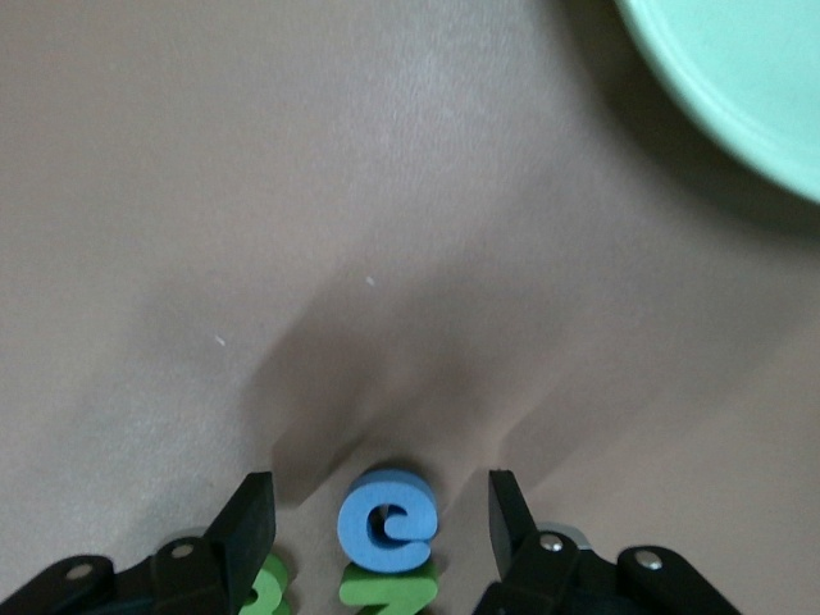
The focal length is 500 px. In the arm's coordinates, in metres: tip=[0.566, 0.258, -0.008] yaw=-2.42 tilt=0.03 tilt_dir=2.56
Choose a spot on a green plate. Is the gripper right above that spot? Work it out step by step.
Green plate: at (736, 60)
Going straight down, the gripper lands at: (380, 490)
Offset right in the picture ≈ 0.104 m
Offset up in the picture ≈ 0.131 m
Picture right, in the arm's axes = (cos(yaw), sin(yaw)) = (cos(-2.42), sin(-2.42)) = (-0.751, -0.661)
Picture up, in the arm's axes = (-sin(yaw), cos(yaw)) = (0.661, -0.751)
Move = offset right × picture right + offset up × picture up = 0.104 × (-0.751, -0.661) + 0.131 × (0.661, -0.751) = (0.008, -0.167) m
New position = tip + move = (0.566, 0.258) + (0.008, -0.167) = (0.574, 0.091) m
Length of the move = √(0.008² + (-0.167)²) = 0.167 m
Lined up (within 0.02 m)? 0.167 ≥ 0.02, so no
